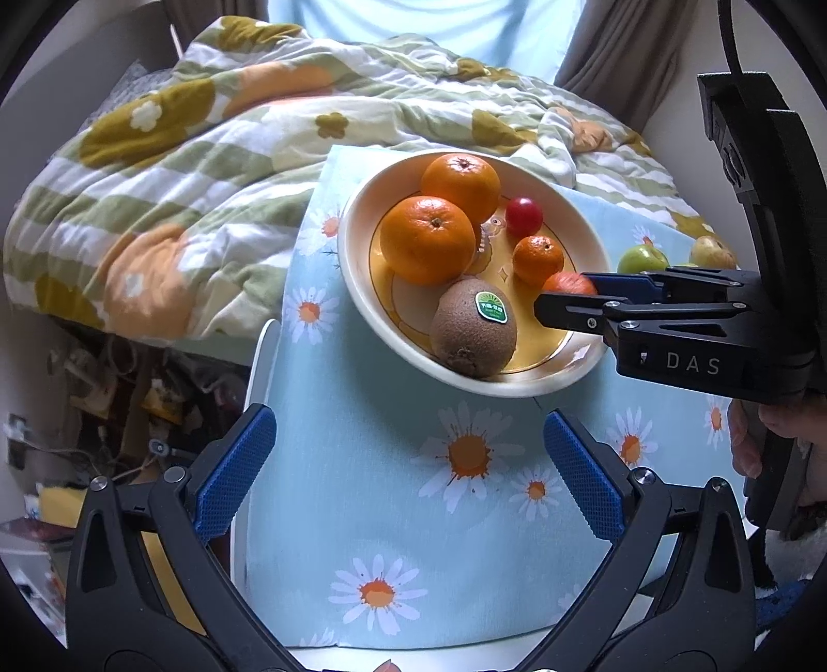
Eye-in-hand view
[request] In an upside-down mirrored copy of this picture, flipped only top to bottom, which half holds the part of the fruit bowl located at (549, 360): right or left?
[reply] right
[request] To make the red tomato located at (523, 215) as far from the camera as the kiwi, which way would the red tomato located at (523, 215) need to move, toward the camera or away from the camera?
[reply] toward the camera
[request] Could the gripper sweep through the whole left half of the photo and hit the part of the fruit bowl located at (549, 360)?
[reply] no
